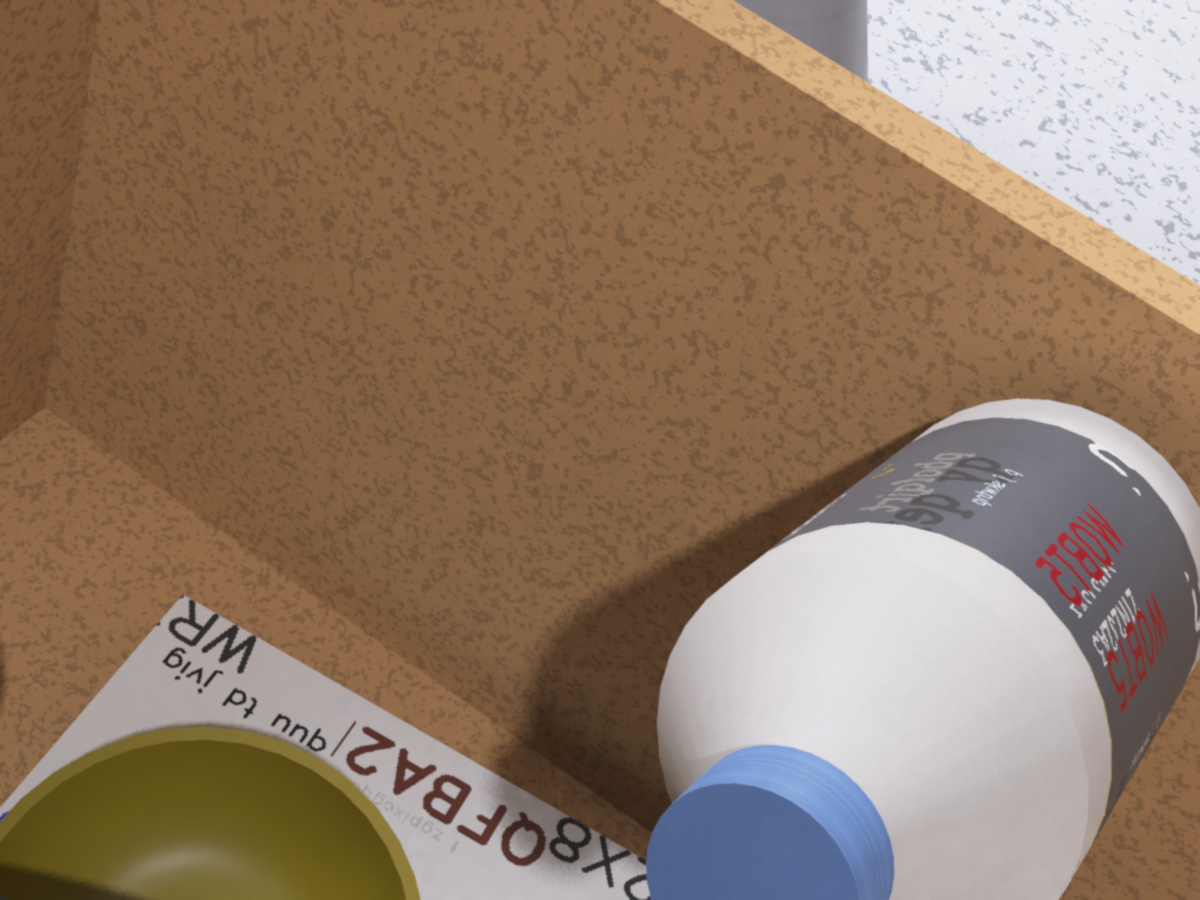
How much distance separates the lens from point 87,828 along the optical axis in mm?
428

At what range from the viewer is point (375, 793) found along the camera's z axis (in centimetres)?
48.1

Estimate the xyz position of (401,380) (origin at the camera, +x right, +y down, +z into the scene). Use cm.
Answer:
(-4.7, -1.6, 46.5)

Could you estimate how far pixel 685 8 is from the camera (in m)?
0.373

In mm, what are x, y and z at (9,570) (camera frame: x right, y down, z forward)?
(-152, 31, 506)

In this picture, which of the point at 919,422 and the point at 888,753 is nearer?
the point at 888,753

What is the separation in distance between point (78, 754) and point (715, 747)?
9.35 inches

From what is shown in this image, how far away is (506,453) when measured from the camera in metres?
0.461

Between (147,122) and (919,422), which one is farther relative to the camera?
(147,122)

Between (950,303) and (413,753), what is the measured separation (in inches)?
7.59

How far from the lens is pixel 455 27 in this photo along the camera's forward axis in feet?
1.311

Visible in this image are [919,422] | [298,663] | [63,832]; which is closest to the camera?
[919,422]

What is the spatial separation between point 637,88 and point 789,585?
0.454ft

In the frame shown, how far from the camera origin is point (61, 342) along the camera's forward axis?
0.525 meters

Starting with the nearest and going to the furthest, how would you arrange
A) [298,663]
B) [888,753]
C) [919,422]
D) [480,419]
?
[888,753] → [919,422] → [480,419] → [298,663]

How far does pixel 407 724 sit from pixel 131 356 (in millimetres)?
120

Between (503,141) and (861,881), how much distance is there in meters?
0.208

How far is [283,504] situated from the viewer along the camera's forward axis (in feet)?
1.687

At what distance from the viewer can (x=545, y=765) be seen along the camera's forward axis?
51.5cm

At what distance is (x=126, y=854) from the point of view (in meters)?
0.433

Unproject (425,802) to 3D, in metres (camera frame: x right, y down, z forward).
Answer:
(-0.043, 0.087, 0.483)
